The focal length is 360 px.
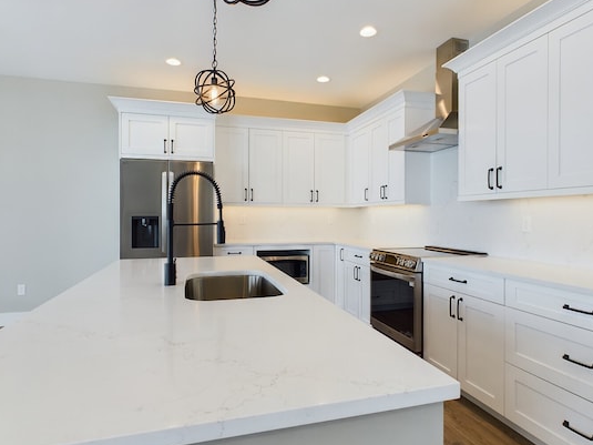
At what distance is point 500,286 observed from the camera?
2061 millimetres

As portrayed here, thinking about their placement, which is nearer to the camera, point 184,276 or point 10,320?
point 184,276

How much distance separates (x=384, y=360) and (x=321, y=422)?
0.22 m

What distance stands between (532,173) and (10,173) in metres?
5.16

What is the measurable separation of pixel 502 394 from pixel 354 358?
69.5 inches

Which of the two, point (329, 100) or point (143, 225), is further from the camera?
point (329, 100)

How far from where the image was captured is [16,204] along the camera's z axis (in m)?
4.20

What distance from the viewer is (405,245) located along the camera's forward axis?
13.0 ft

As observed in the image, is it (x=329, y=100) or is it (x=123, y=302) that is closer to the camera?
(x=123, y=302)

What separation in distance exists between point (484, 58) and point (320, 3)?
4.14 ft

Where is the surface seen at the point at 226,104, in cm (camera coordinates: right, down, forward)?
(-44, -75, 228)

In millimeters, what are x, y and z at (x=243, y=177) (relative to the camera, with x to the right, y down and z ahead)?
(-655, -566, 4428)

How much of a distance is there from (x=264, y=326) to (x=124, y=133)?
3542 mm

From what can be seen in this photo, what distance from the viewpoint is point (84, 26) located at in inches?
118

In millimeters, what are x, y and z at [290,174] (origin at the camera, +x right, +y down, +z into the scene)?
(-69, -622, 4626)

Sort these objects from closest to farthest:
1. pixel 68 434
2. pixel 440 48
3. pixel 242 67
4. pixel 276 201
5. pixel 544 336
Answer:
pixel 68 434 < pixel 544 336 < pixel 440 48 < pixel 242 67 < pixel 276 201

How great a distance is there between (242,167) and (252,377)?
3.87m

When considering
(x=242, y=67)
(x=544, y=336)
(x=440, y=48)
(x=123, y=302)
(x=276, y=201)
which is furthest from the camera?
(x=276, y=201)

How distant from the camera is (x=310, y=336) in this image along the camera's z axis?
972mm

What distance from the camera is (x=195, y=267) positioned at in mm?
2175

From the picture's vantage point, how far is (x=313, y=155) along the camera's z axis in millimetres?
4703

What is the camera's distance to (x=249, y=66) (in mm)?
3769

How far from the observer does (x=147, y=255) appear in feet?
12.8
